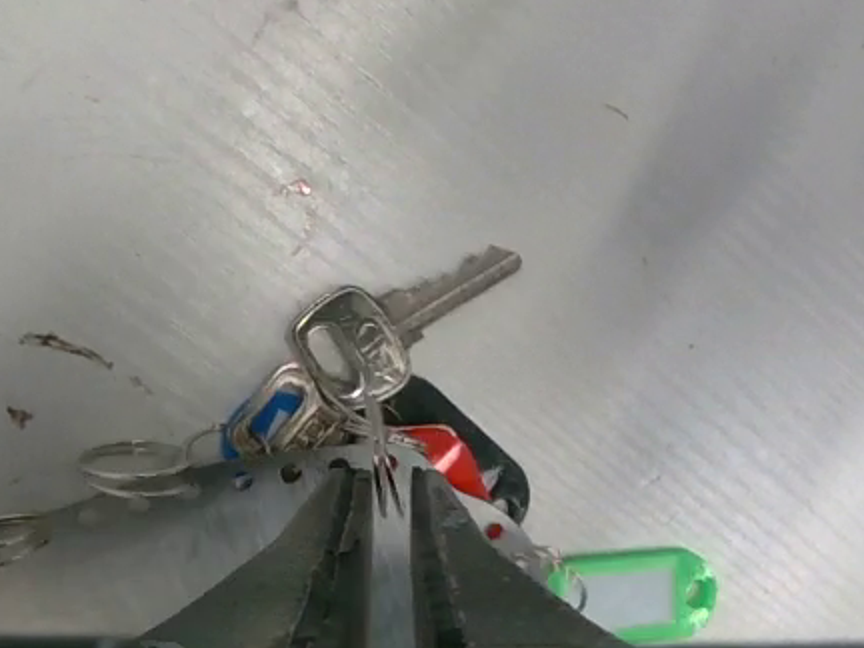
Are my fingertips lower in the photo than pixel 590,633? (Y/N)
N
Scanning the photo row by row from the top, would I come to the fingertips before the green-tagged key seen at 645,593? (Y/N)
Y
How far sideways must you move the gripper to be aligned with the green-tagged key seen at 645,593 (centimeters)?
right by 6.1
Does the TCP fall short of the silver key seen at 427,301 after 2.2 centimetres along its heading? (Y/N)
Y
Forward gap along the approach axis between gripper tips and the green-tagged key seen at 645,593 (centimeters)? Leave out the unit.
1.4
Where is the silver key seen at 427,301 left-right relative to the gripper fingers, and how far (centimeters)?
right by 0.7
